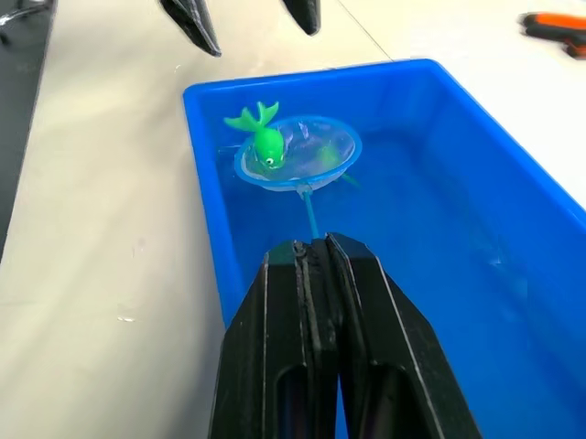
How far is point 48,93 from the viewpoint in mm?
362

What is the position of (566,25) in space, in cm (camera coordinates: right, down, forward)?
(38.0, -26.7, 49.2)

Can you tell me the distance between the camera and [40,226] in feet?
0.848

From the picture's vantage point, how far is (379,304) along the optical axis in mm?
64

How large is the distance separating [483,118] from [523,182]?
53 millimetres

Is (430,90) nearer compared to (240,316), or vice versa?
(240,316)

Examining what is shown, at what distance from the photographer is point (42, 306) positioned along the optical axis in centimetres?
22.1

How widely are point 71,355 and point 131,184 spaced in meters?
0.134

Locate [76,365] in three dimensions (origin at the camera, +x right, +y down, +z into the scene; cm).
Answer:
(-12.4, 8.5, 20.3)

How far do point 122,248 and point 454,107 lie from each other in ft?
0.845

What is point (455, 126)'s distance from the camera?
0.853 ft

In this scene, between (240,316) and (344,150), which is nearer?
(240,316)

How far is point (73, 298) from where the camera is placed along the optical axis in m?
0.226

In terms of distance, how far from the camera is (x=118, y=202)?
275 millimetres

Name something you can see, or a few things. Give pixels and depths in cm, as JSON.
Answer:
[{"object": "green toy fish", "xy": [265, 144], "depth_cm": 21.8}]

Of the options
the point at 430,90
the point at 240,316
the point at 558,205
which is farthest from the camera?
the point at 430,90

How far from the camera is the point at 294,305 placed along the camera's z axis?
6.3 cm

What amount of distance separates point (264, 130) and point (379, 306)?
180mm
